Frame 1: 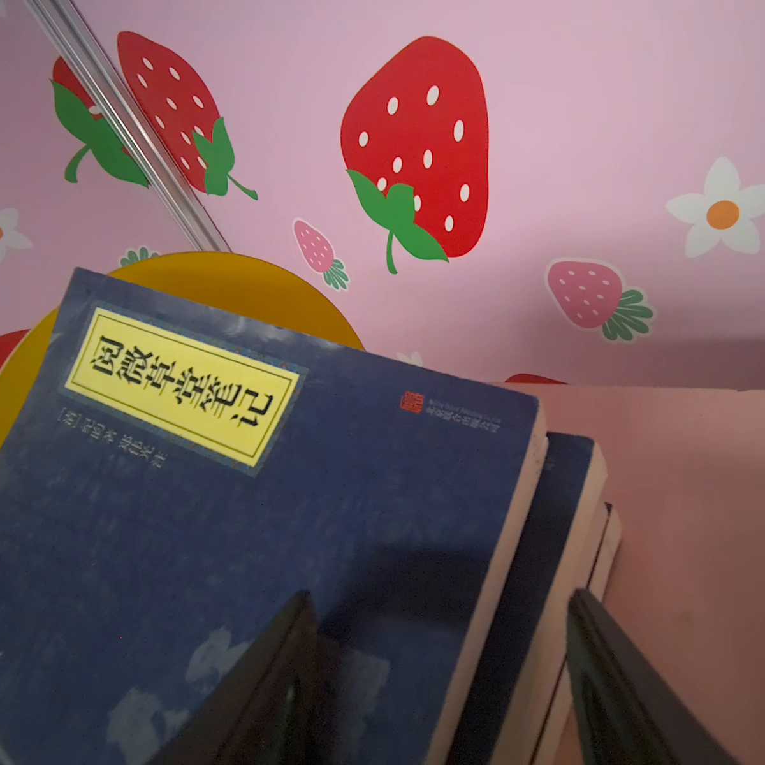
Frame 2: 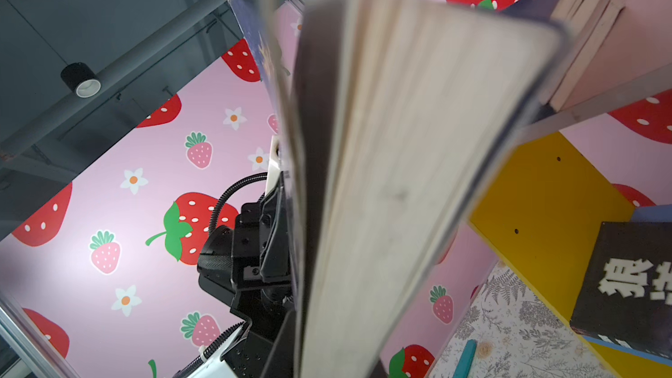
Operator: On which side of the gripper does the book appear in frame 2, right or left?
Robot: right
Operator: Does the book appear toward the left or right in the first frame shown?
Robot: left
